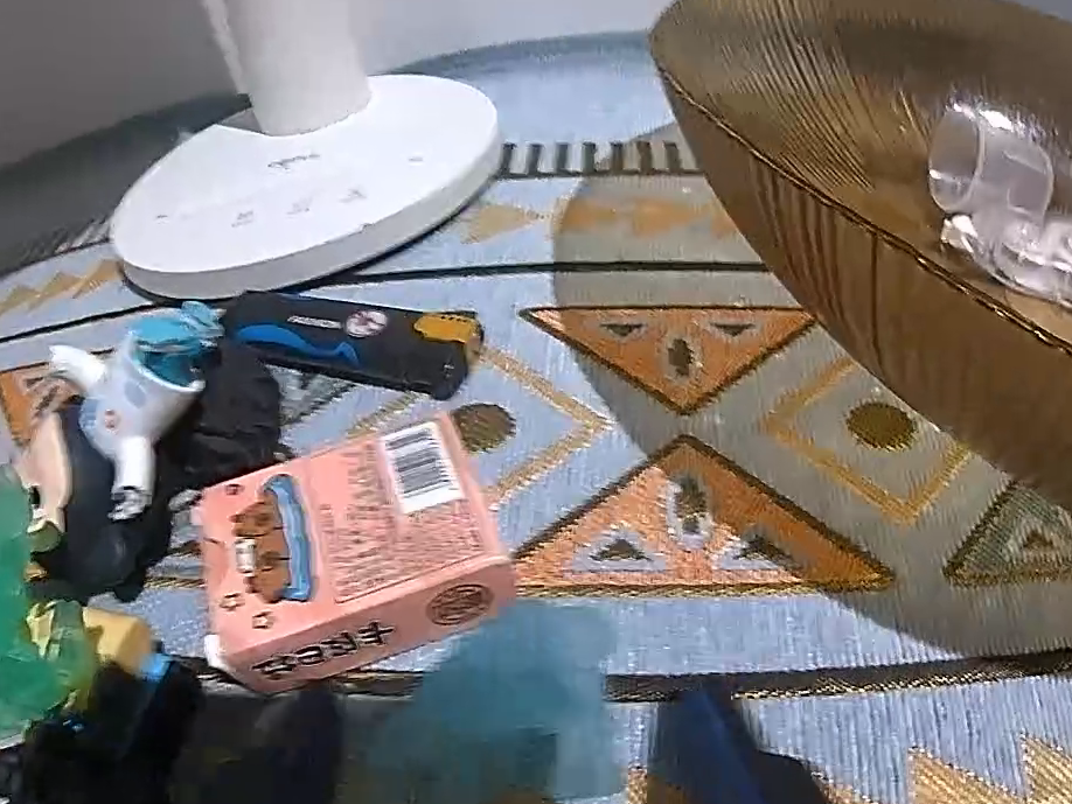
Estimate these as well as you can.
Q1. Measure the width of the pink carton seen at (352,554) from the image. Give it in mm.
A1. Around 55 millimeters.

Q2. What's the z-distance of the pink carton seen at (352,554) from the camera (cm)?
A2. Around 13 centimeters.

